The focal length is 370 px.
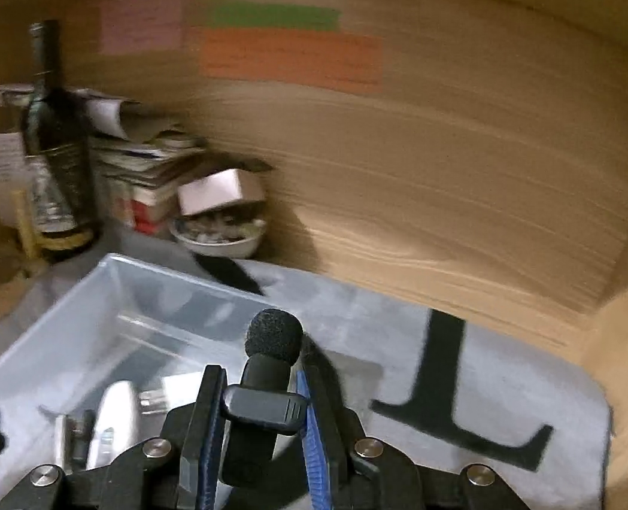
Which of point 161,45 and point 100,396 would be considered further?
point 161,45

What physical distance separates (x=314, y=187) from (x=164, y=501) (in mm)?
384

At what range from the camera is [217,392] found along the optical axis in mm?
98

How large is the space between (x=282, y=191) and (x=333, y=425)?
371mm

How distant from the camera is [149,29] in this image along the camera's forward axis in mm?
376

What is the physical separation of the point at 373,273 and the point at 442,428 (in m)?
0.216

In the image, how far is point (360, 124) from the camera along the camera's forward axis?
1.211ft

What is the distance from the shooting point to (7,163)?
1.129 ft

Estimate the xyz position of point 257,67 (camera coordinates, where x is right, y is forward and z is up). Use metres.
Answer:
(-0.056, 0.370, 0.210)

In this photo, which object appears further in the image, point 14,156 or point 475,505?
point 14,156

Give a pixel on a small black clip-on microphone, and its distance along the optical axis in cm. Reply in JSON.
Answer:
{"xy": [268, 371], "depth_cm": 11.4}

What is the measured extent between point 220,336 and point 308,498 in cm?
14.0

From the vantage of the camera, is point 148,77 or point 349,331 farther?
point 148,77

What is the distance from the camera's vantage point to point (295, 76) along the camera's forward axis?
36.5 cm

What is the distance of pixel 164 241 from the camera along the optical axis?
373 mm

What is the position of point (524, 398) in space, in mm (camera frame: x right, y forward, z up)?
(200, 285, -124)

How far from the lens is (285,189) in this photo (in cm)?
43.0

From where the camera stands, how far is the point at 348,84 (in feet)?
1.156
